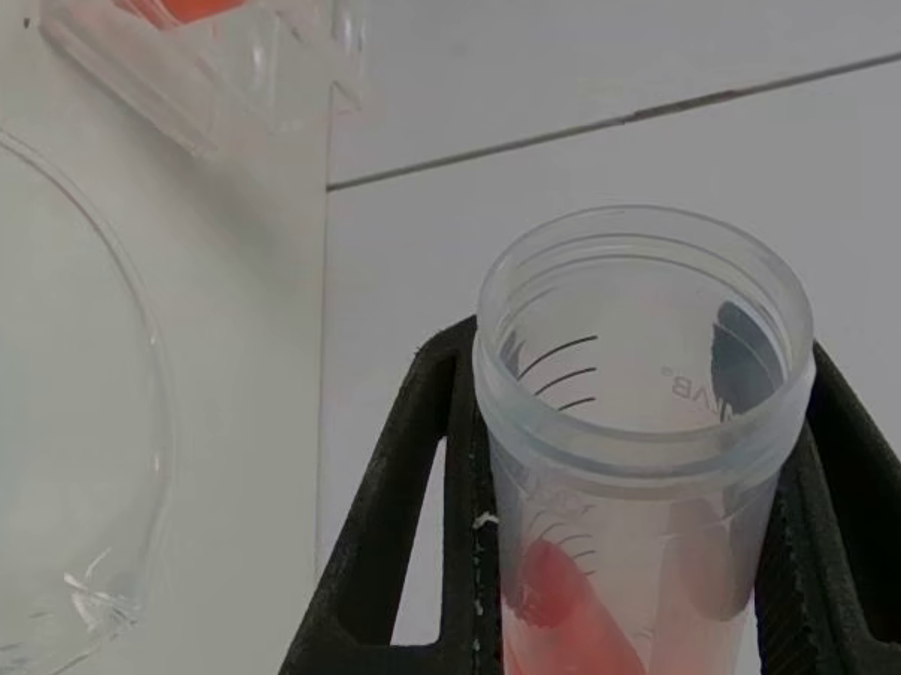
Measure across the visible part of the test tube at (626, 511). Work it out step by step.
True span ≈ 2.8 cm
Opposite edges: (496, 505), (769, 519)
Span in the image = √((769 − 496)² + (519 − 505)²) = 273 px
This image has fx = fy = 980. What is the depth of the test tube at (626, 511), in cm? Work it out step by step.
Distance from the camera = focal length × true span ÷ span in the image = 980 × 2.8 ÷ 273 = 10.1 cm
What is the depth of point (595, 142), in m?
0.428
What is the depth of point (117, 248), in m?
0.314
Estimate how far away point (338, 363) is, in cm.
43.5
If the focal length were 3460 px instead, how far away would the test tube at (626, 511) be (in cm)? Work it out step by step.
Distance from the camera = focal length × true span ÷ span in the image = 3460 × 2.8 ÷ 273 = 35.5 cm
